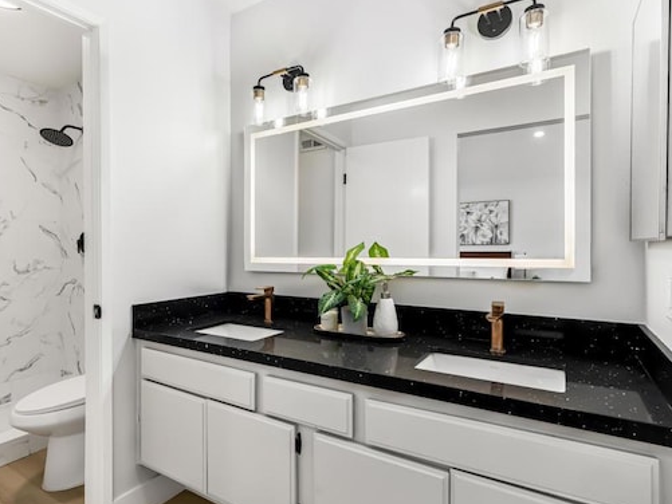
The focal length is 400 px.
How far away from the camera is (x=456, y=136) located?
1.60 m

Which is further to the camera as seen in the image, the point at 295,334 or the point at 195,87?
the point at 195,87

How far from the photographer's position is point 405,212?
67.1 inches

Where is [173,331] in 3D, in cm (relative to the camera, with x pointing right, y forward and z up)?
(-70, 173, -34)

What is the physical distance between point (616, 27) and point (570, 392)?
3.87 ft

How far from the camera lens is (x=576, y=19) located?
1398mm

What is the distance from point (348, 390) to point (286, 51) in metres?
1.70

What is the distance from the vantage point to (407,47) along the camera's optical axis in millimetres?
1717

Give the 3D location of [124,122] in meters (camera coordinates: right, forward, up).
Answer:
(-0.91, 1.71, 0.56)

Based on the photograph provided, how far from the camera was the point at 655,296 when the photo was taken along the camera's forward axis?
1.16 m

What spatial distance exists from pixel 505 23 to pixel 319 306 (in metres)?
1.28

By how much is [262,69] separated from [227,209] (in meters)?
0.78

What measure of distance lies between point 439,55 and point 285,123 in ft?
2.65

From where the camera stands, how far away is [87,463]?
5.55ft

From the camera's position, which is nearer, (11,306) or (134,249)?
(134,249)

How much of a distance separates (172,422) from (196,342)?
390mm

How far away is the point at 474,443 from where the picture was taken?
1.01 meters

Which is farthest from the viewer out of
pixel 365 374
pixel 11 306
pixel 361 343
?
pixel 11 306

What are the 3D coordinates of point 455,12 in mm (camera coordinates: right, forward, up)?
(472, 1604, 949)

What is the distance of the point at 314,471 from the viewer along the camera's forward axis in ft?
4.18

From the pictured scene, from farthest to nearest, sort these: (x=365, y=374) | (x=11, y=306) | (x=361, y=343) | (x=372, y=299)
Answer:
(x=11, y=306)
(x=372, y=299)
(x=361, y=343)
(x=365, y=374)

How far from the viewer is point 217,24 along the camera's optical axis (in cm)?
219

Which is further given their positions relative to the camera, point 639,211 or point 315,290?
point 315,290
